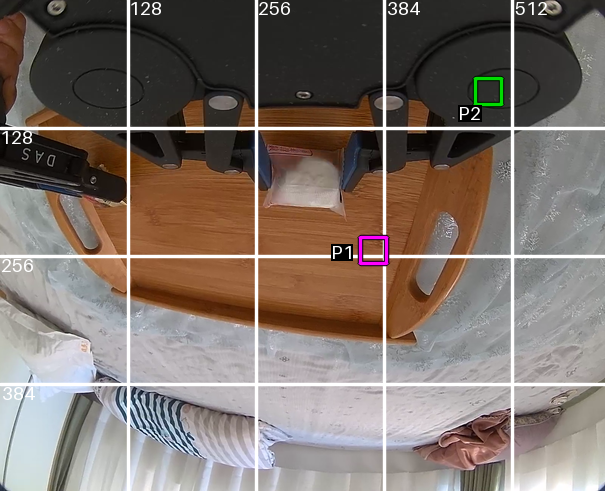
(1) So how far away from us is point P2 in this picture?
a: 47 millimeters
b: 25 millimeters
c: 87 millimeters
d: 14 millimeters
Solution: a
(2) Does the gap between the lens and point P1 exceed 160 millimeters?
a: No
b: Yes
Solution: b
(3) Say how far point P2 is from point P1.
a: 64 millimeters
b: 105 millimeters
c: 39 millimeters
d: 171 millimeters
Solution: d
